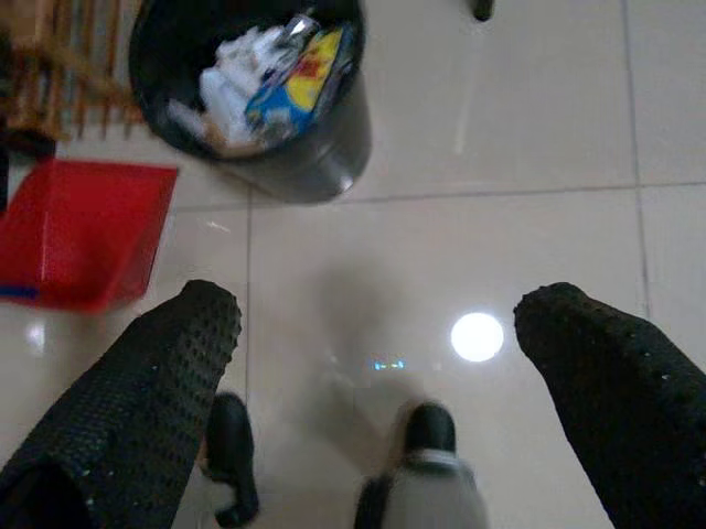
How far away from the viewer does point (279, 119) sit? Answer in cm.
Approximately 48.2 cm.
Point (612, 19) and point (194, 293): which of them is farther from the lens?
Point (612, 19), I'd say.
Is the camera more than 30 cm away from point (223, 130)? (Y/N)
Y
